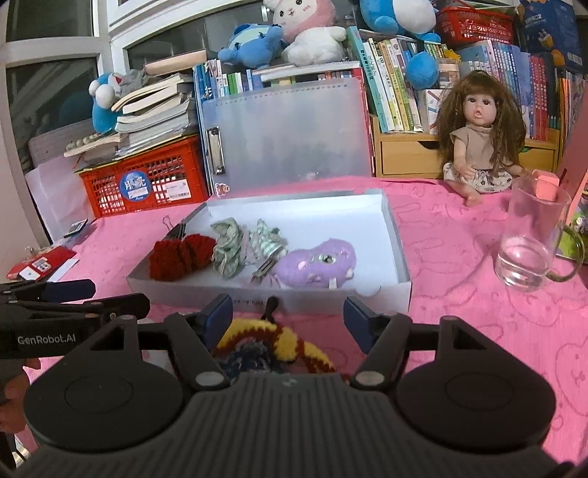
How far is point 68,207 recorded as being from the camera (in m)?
0.55

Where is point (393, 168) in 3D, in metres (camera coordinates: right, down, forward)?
(0.213, -0.134, 0.526)

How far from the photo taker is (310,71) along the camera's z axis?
484mm

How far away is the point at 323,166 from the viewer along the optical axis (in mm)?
534

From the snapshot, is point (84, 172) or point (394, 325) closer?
point (394, 325)

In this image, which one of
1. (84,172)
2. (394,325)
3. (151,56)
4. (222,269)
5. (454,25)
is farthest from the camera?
(151,56)

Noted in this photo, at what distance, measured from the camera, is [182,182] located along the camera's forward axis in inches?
22.56

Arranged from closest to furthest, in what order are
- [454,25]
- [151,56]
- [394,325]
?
[394,325]
[454,25]
[151,56]

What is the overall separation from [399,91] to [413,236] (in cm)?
37.4

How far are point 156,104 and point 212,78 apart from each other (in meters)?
0.14

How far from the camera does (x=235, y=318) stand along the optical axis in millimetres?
252

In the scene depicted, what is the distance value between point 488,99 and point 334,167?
1.113ft

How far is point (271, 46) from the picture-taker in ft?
1.64

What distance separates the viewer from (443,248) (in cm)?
29.9

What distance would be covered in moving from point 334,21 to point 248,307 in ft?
2.09

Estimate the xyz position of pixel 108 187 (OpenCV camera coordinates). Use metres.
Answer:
(-0.485, -0.124, 0.606)

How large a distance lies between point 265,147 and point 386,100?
0.29m

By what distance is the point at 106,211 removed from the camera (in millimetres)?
639

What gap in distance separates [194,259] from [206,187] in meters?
0.32

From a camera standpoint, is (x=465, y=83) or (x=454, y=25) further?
(x=454, y=25)

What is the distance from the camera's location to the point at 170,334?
0.08 meters

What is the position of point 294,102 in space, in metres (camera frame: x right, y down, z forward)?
(0.008, -0.258, 0.495)

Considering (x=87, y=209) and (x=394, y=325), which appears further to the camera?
(x=87, y=209)
